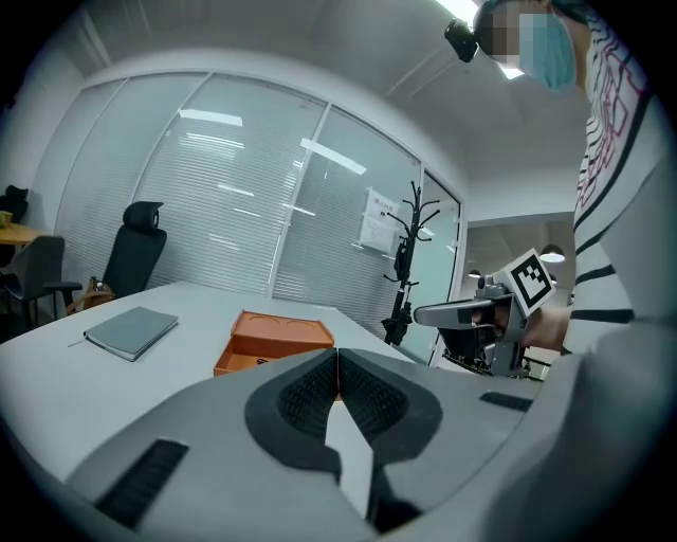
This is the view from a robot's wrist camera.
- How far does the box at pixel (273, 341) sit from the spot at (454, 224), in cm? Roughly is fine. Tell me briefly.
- About 242 cm, straight-line.
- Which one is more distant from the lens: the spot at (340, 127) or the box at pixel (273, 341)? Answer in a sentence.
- The spot at (340, 127) is further away.
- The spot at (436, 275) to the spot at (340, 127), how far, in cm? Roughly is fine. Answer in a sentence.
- It comes to 181 cm.
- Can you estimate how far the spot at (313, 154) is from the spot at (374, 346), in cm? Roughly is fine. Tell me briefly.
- Estimated: 127 cm.
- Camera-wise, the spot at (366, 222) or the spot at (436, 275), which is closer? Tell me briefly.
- The spot at (366, 222), I think.
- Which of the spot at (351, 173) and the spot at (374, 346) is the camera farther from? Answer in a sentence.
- My answer is the spot at (351, 173).
